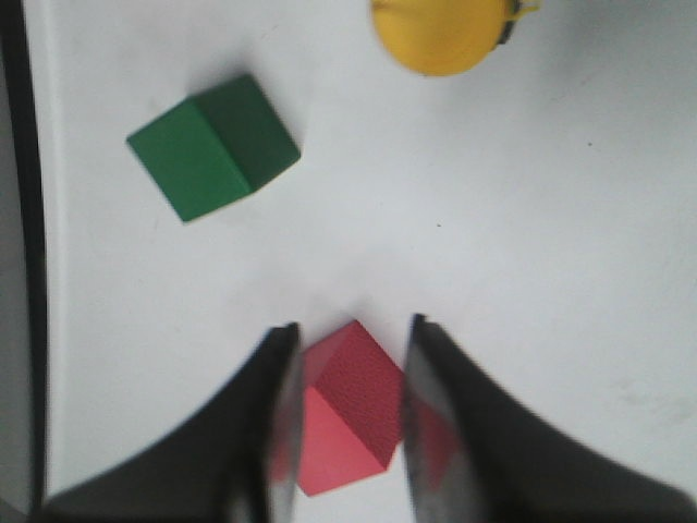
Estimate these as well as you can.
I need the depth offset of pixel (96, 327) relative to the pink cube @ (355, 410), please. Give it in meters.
Roughly 0.159m farther from the camera.

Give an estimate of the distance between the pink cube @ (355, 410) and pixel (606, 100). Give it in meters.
The distance is about 0.174m.

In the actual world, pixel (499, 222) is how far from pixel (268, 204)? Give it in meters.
Roughly 0.123m.

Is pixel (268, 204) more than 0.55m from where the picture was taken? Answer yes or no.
no

